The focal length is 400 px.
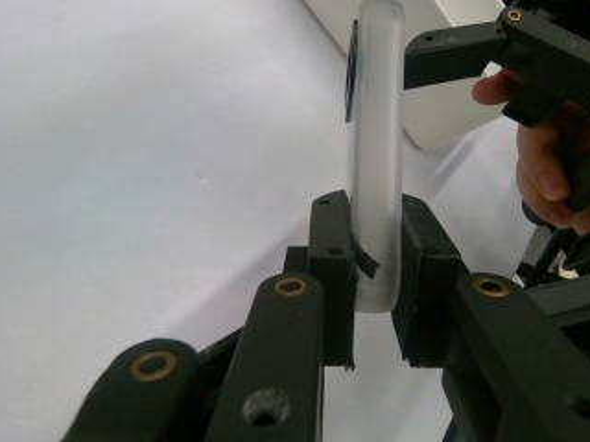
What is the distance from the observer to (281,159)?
28.4 cm

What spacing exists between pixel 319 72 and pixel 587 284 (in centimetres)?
26.2

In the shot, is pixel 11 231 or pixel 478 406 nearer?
pixel 478 406

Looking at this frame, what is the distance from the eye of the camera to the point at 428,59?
0.152 meters

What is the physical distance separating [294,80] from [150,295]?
19.2cm

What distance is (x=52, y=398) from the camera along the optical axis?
7.38 inches

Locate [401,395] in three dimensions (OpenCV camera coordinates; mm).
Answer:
(74, 122, 274)

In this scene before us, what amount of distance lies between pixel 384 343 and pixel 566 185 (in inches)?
6.20

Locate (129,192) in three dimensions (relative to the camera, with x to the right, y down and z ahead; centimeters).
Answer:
(-9.1, -1.6, 23.0)

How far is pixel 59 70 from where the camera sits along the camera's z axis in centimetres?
23.2

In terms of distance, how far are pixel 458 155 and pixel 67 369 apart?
0.354 meters

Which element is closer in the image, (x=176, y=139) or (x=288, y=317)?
(x=288, y=317)

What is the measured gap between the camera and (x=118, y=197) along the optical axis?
0.226m

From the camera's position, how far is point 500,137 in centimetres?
42.9

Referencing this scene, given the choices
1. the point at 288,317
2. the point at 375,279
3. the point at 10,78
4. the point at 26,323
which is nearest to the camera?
the point at 288,317

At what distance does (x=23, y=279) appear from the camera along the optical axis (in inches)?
7.70

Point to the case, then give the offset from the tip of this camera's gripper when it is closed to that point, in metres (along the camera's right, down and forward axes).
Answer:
(378, 185), offset (0.001, -0.010, -0.018)

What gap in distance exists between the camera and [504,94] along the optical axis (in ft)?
0.606
